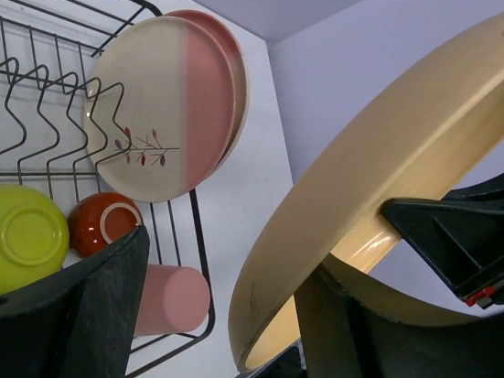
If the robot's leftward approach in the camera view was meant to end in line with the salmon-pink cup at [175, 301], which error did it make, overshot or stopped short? stopped short
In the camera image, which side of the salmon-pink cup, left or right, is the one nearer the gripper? right
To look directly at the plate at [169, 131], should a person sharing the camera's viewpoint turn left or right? left
